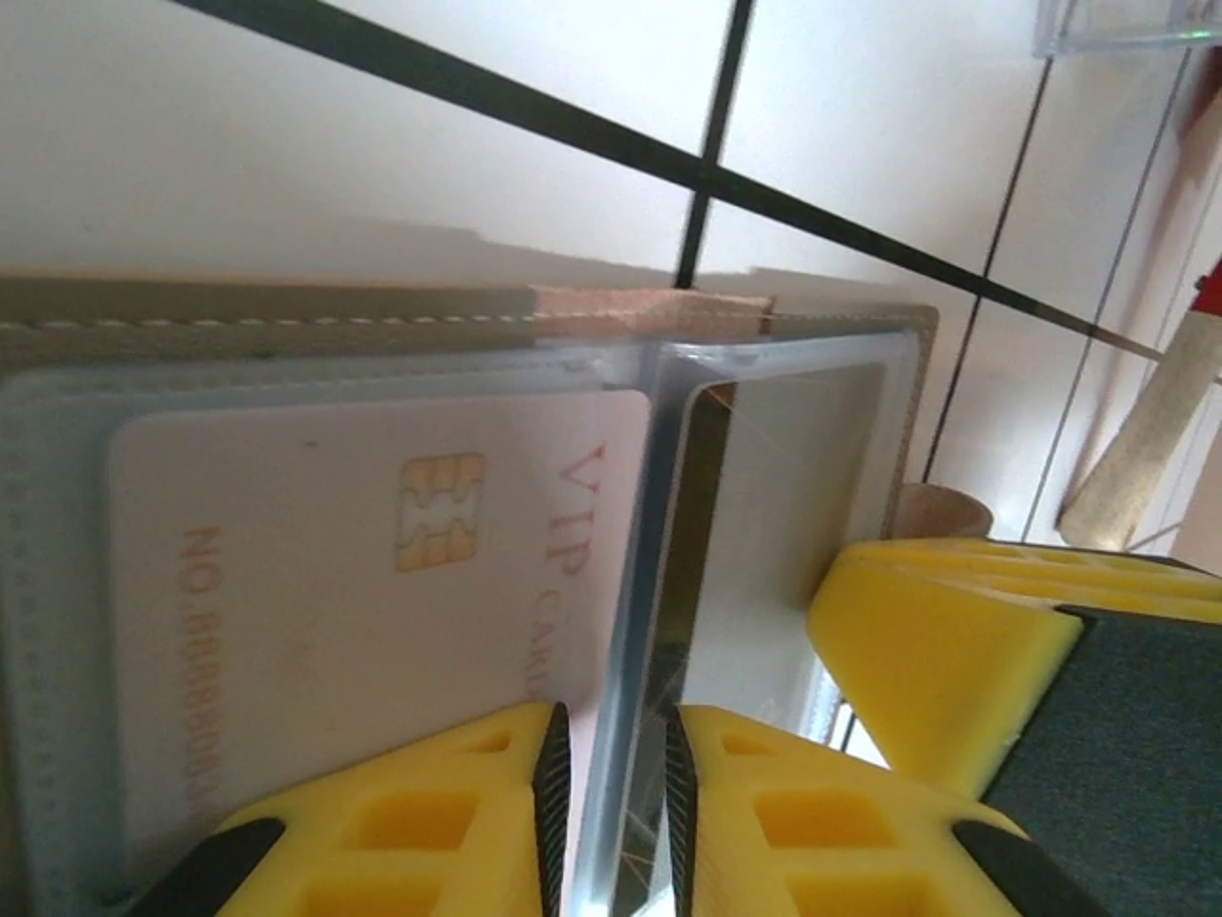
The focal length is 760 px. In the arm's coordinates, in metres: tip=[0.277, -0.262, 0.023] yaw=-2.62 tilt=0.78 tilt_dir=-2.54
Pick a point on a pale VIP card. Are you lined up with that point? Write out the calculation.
Pale VIP card: pixel (350, 581)
Where the gripper would land if it went straight down: (589, 717)
Error right in the image ≈ -0.029 m
Error up in the image ≈ 0.033 m
Image right, in the arm's axes = (cos(yaw), sin(yaw)) = (cos(-2.62), sin(-2.62)) = (-0.867, -0.498)
Image up, in the arm's axes = (-sin(yaw), cos(yaw)) = (0.498, -0.867)
Move = error right · image right + error up · image up = -0.029 · (-0.867, -0.498) + 0.033 · (0.498, -0.867) = (0.042, -0.014) m
New position = tip + move = (0.277, -0.262) + (0.042, -0.014) = (0.319, -0.276) m
Length of the move = √(0.042² + (-0.014)²) = 0.044 m
Lined up (within 0.02 m)? 0.044 ≥ 0.02, so no
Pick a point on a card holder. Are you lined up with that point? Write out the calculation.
Card holder: pixel (783, 402)
Where the gripper would land if it went straight down: (589, 717)
Error right in the image ≈ 0.038 m
Error up in the image ≈ 0.034 m
Image right, in the arm's axes = (cos(yaw), sin(yaw)) = (cos(-2.62), sin(-2.62)) = (-0.867, -0.498)
Image up, in the arm's axes = (-sin(yaw), cos(yaw)) = (0.498, -0.867)
Move = error right · image right + error up · image up = 0.038 · (-0.867, -0.498) + 0.034 · (0.498, -0.867) = (-0.016, -0.048) m
New position = tip + move = (0.277, -0.262) + (-0.016, -0.048) = (0.261, -0.310) m
Length of the move = √((-0.016)² + (-0.048)²) = 0.051 m
Lined up (within 0.02 m)? 0.051 ≥ 0.02, so no
